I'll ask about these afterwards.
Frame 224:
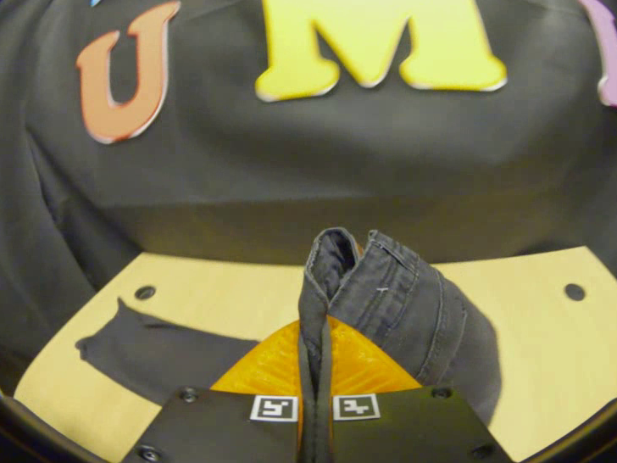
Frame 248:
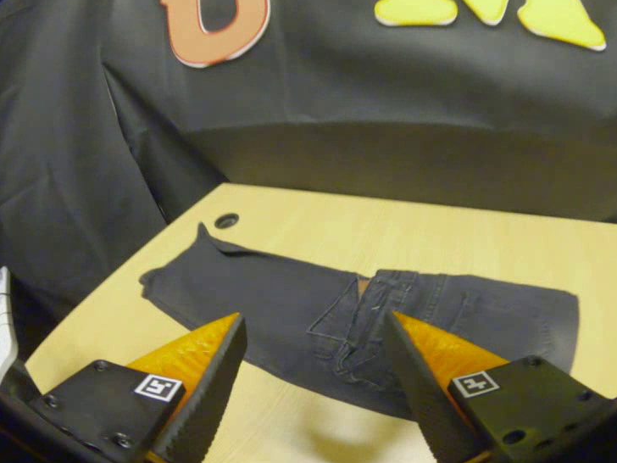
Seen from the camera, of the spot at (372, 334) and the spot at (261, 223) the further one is the spot at (261, 223).
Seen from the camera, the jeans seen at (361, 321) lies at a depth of 271 millimeters.
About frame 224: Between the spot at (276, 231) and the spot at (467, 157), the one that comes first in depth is the spot at (467, 157).
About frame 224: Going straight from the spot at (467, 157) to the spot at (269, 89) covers 299 millimeters.
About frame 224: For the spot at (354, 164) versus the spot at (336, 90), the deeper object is the spot at (354, 164).
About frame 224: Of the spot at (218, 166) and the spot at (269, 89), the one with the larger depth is the spot at (218, 166).
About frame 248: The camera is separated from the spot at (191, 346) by 106 millimeters.
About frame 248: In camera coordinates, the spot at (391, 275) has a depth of 306 millimeters.
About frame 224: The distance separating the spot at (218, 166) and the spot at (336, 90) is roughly 227 millimeters.
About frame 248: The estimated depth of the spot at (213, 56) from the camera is 382 millimeters.
